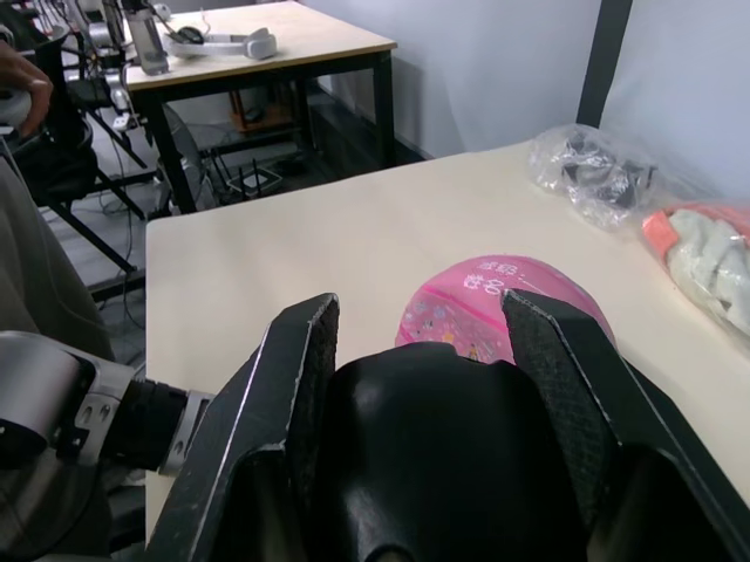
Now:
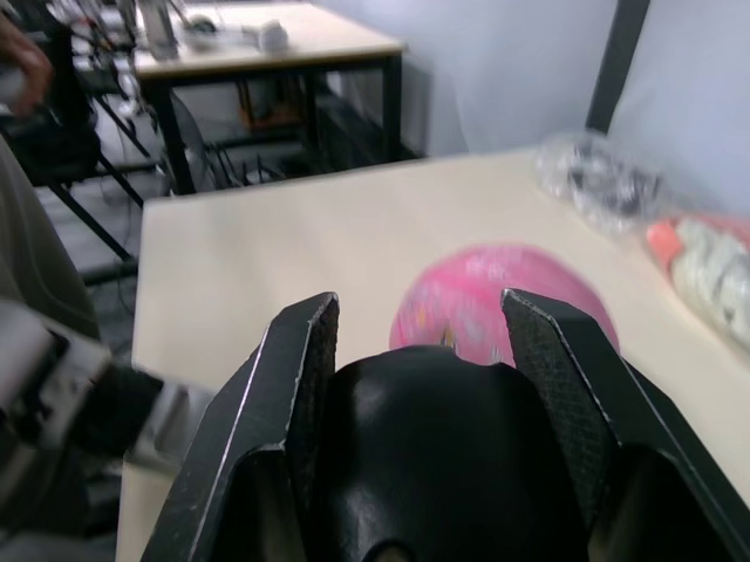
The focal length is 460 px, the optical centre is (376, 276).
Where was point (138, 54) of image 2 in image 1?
[129, 69]
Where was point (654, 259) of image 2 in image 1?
[650, 250]
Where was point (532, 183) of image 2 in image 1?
[527, 178]
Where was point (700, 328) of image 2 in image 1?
[698, 316]
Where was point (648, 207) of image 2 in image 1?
[643, 198]
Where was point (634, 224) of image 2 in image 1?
[630, 215]
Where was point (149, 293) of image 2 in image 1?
[159, 311]
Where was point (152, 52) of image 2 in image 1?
[143, 66]
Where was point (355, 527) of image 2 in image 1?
on the gripper
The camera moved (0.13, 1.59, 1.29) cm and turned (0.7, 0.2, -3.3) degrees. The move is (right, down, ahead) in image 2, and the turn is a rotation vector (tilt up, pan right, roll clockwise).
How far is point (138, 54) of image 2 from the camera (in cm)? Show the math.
Match in image 1: (129, 69)
Lens distortion: small
Corrected for the turn = (129, 69) rotated by (-0.7, -0.2, 3.3) degrees = (140, 62)
Parallax in y = 62 - 54 = 8 px, too small to triangulate
Depth ≈ 136.3 cm
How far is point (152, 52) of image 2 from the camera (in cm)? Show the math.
Match in image 1: (143, 66)
Lens distortion: small
Corrected for the turn = (143, 66) rotated by (-0.7, -0.2, 3.3) degrees = (155, 59)
Parallax in y = 59 - 52 = 7 px, too small to triangulate
Depth ≈ 131.8 cm
